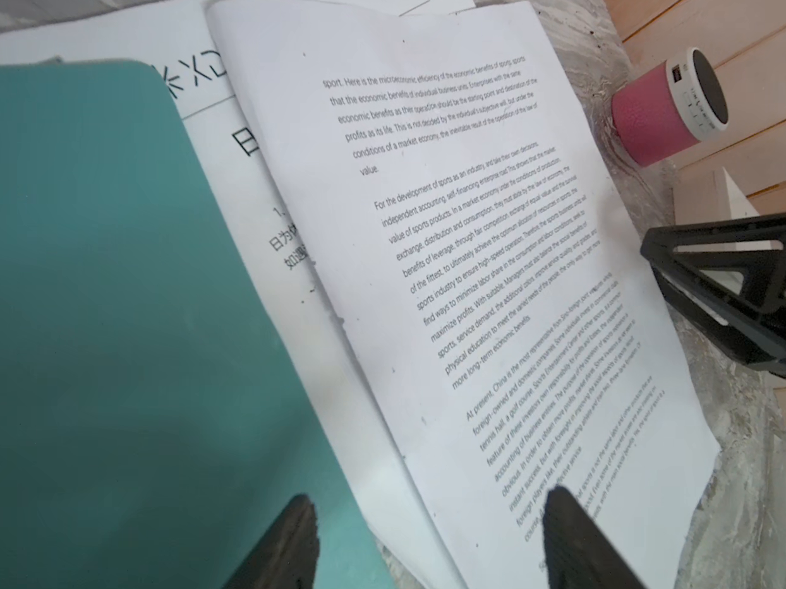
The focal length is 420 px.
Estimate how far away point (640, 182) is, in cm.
33.0
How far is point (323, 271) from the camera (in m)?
0.14
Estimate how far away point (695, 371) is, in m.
0.31
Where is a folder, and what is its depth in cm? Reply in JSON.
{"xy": [31, 286], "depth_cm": 9.6}
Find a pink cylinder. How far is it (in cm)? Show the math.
Location: (665, 107)
Edges: (648, 71), (690, 147)
Span in the image = √((690 - 648)² + (147 - 71)²) = 87 px
Real span ≈ 6.0 cm
Depth = focal length · real span / span in the image = 420 · 6.0 / 87 = 29.0 cm
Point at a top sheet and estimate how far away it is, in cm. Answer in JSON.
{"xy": [491, 247], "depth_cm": 19.9}
